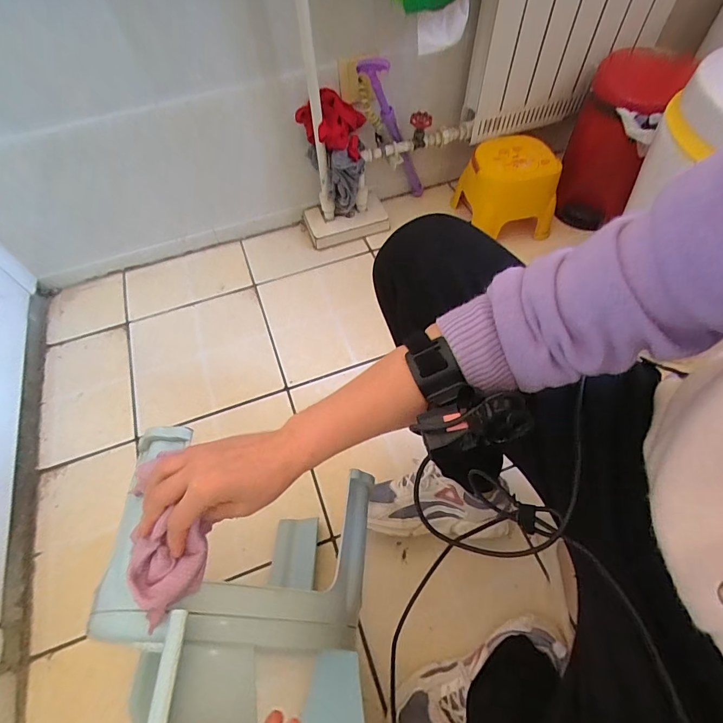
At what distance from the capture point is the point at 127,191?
90.8 cm

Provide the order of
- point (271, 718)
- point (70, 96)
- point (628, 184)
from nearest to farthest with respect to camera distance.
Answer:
1. point (271, 718)
2. point (70, 96)
3. point (628, 184)

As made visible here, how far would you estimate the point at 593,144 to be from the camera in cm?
88.0

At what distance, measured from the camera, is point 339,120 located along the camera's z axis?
84.2 cm

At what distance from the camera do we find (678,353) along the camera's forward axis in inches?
10.01

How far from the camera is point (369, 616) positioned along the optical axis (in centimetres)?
66.2

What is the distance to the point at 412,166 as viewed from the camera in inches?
41.38

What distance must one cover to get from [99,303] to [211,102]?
1.787 feet

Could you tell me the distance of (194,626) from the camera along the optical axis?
0.35 meters

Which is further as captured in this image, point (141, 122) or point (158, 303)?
point (158, 303)

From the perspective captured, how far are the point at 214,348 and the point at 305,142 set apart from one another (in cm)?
50.3

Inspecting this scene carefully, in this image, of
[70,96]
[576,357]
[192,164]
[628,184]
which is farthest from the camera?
[628,184]

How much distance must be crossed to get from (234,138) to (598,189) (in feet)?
2.87

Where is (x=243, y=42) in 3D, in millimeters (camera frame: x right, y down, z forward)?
(-210, -568, 718)

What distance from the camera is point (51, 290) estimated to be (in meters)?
1.02

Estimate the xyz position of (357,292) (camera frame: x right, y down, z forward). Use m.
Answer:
(-0.009, -0.170, 0.999)

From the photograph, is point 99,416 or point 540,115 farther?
point 540,115

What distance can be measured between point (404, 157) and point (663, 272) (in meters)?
0.91

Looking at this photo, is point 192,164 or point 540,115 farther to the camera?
point 540,115

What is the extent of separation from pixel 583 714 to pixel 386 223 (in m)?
1.00

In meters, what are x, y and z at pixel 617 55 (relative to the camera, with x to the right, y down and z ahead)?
(0.576, -0.689, 0.908)

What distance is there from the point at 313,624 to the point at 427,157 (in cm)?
102.7

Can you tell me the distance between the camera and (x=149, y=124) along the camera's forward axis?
2.665ft
